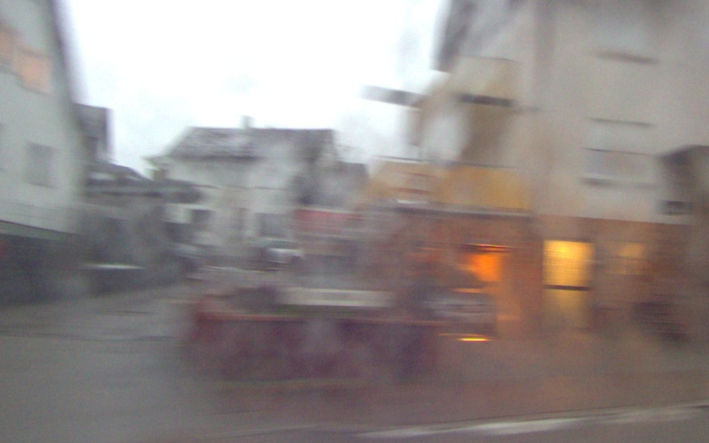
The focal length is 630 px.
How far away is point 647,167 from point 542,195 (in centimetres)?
265

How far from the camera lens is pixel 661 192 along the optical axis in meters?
14.6

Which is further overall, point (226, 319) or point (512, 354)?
point (512, 354)

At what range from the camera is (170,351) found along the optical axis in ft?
26.5

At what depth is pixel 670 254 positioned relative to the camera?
1450cm

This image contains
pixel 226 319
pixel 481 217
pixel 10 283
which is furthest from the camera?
pixel 481 217

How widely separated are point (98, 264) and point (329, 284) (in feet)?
35.3

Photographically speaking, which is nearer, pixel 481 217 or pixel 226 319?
pixel 226 319

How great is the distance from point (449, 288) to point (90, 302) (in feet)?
24.4

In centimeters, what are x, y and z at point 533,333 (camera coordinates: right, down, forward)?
(390, 234, 1363)

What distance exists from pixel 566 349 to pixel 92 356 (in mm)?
7024

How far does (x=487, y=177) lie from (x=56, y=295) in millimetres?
9666

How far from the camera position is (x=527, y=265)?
1402cm

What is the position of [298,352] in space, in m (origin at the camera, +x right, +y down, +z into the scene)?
(-0.61, 1.38, 6.85)

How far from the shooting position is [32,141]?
1725cm

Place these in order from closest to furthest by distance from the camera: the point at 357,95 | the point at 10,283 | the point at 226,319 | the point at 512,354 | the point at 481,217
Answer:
the point at 226,319 → the point at 357,95 → the point at 512,354 → the point at 10,283 → the point at 481,217

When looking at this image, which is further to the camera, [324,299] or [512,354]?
[512,354]

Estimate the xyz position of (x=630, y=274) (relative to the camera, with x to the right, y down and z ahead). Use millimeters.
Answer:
(6328, 1171, 14408)

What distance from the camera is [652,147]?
48.1ft

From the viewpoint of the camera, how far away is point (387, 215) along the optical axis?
13.7 meters

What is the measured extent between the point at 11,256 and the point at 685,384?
38.8ft

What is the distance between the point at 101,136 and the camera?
51362 mm

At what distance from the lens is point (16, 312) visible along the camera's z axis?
37.0ft
